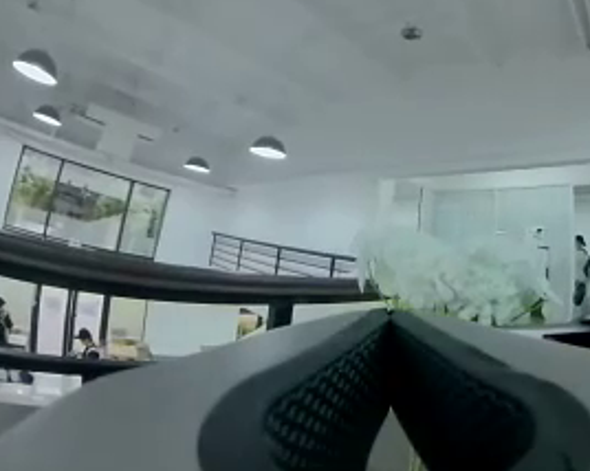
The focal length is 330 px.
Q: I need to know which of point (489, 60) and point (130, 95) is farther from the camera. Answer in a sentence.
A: That would be point (130, 95).
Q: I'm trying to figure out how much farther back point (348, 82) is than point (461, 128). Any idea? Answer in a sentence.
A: The gap is 105 centimetres.
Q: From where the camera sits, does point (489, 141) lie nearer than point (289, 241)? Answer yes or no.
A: Yes.
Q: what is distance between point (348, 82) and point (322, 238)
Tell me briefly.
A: approx 247 centimetres
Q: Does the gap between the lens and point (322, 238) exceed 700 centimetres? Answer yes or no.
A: No.
